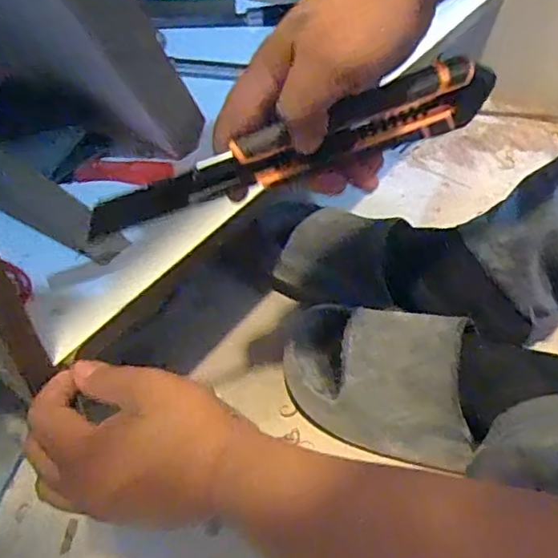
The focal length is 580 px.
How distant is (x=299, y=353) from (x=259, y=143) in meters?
0.23

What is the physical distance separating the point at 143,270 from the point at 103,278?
2.8 centimetres

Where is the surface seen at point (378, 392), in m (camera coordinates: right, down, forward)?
(0.080, 0.092, 0.465)

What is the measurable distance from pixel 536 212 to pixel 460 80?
19.5 cm

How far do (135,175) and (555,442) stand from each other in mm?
364

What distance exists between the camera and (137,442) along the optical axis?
294 millimetres

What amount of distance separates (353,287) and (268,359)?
0.11 meters

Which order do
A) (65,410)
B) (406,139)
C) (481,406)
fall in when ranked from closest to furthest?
1. (65,410)
2. (406,139)
3. (481,406)

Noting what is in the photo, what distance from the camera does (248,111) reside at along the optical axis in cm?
31.5

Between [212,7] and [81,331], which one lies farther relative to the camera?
[212,7]

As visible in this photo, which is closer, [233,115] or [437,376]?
[233,115]

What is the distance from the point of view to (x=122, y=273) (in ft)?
1.34

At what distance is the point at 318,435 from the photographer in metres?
0.50

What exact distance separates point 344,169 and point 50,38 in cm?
28.1

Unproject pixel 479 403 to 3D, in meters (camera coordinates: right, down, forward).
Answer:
(0.155, 0.096, 0.443)

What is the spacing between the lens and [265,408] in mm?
521

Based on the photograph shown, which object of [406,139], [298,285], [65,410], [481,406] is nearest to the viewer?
[65,410]

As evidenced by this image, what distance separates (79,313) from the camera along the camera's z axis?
38.1 centimetres

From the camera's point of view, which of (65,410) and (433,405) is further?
(433,405)

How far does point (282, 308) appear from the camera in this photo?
60.2 centimetres

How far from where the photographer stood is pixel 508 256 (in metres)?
0.49

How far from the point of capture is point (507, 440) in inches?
14.82

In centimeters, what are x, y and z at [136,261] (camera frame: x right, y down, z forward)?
(-10.1, -1.2, 41.2)
